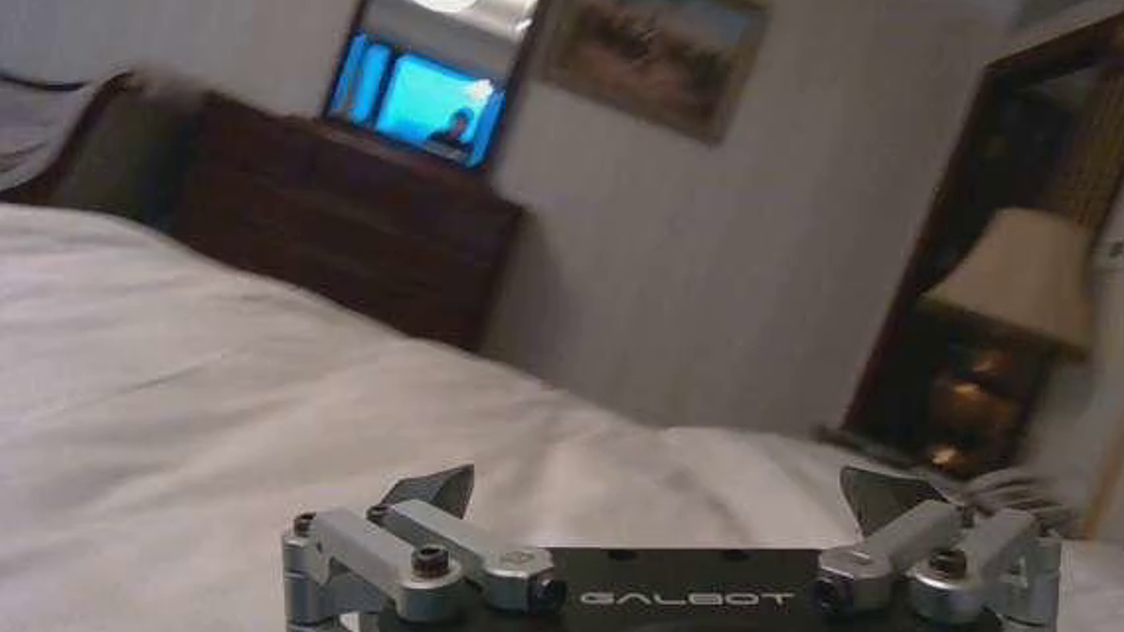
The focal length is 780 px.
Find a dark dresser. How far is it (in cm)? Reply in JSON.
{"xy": [340, 214], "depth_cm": 265.9}
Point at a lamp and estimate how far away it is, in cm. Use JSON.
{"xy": [1020, 279], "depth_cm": 190.9}
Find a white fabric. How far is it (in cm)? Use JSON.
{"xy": [190, 401], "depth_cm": 67.8}
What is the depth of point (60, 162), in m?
2.363
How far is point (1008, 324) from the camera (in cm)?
189.1
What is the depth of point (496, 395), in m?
1.079
